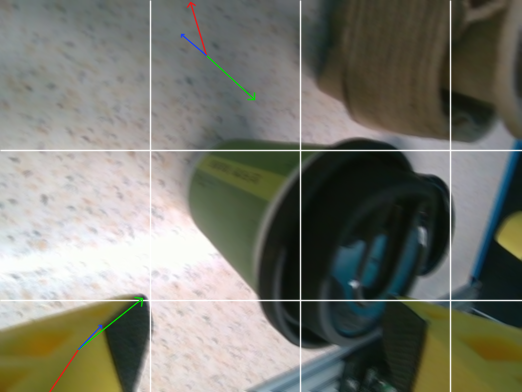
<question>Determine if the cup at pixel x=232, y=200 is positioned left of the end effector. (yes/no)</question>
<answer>Yes</answer>
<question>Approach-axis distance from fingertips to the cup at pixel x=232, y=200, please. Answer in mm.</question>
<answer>53 millimeters</answer>
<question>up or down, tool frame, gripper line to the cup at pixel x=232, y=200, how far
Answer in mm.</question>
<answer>9 millimeters up</answer>
